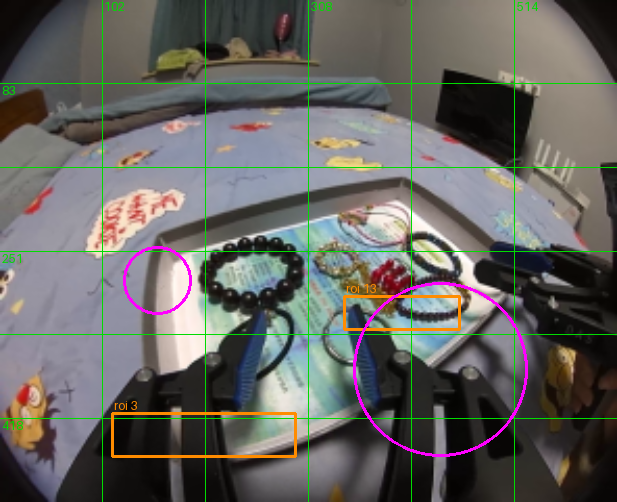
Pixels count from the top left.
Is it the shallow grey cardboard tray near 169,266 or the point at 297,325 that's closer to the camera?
the point at 297,325
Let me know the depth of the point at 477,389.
approximately 54 millimetres
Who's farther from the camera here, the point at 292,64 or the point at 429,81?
the point at 292,64
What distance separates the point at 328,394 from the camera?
approximately 125 millimetres
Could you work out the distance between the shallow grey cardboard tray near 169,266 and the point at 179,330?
approximately 69 millimetres
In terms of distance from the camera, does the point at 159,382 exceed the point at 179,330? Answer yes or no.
no
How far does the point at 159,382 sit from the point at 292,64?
approximately 2423 millimetres
